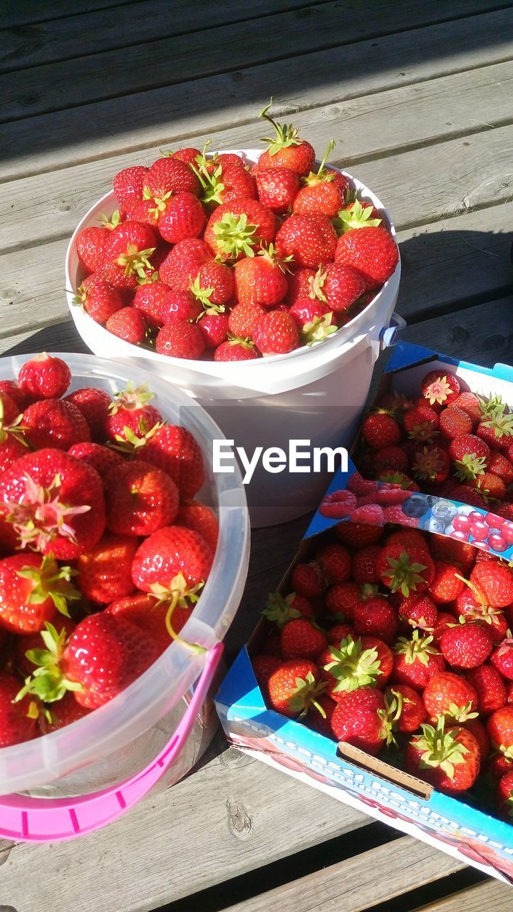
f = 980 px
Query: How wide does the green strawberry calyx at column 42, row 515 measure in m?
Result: 0.041
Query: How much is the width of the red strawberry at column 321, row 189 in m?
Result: 0.034
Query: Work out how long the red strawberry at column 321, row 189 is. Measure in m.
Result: 0.057
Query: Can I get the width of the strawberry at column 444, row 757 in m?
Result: 0.038
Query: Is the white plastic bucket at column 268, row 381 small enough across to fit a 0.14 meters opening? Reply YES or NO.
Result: NO
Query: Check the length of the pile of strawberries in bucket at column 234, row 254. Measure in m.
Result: 0.216
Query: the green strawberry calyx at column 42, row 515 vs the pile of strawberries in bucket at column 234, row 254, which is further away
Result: pile of strawberries in bucket
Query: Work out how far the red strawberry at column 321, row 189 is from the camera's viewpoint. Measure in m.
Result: 0.709
